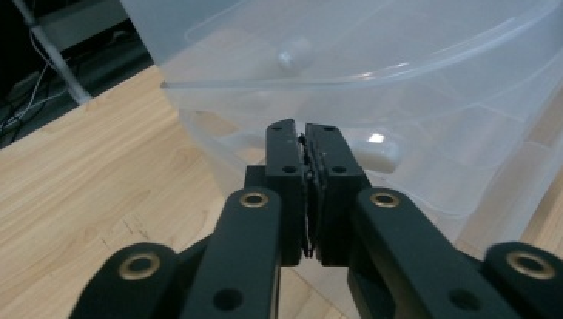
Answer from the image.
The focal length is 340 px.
> From the camera, how far is the spot at (451,318)?
I'd say 4.8 centimeters.
> What depth would a depth sensor at the camera report for the spot at (292,238)?
8.7 centimeters, roughly.
> From where this photo was taken, how far away is the spot at (13,20)?
145.4 centimeters, roughly.
